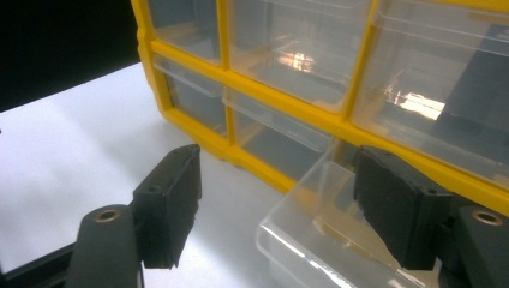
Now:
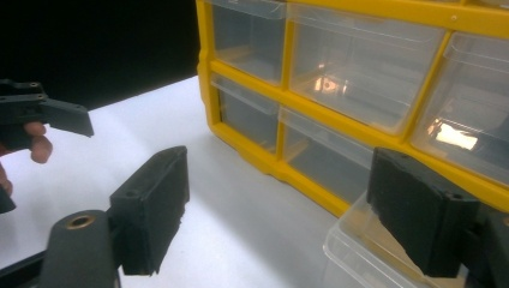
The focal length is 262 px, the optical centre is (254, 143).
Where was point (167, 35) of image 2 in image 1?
[111, 13]
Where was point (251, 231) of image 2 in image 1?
[203, 221]
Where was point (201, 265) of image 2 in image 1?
hidden
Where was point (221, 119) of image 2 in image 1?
[173, 104]
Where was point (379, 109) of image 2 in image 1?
[320, 86]
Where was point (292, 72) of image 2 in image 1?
[232, 49]
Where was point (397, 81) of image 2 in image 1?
[335, 54]
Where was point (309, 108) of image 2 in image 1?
[251, 88]
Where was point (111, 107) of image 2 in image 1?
[54, 97]
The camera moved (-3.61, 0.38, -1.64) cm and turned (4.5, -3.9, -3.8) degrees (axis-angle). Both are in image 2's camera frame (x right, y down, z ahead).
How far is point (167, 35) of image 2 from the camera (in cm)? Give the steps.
Match in image 1: (111, 13)
Lens distortion: small
Without the rotation = (111, 13) rotated by (-4.5, 3.9, 3.8) degrees = (145, 33)
Shift in x = 145 − 167 = -22 px
Pixels from centre = 145 − 254 = -109 px
Depth = (focal length × move right − pixels from centre × move ahead) / shift = (262 × (-3.61) − (-109) × (-1.64)) / (-22) = (-945.82 − 178.76) / (-22) = -1124.58 / (-22) = 51.1 cm
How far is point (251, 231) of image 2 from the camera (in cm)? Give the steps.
Match in image 1: (203, 221)
Lens distortion: small
Without the rotation = (203, 221) rotated by (-4.5, 3.9, 3.8) degrees = (214, 240)
Shift in x = 214 − 251 = -37 px
Pixels from centre = 214 − 254 = -40 px
Depth = (focal length × move right − pixels from centre × move ahead) / shift = (262 × (-3.61) − (-40) × (-1.64)) / (-37) = (-945.82 − 65.6) / (-37) = -1011.42 / (-37) = 27.3 cm
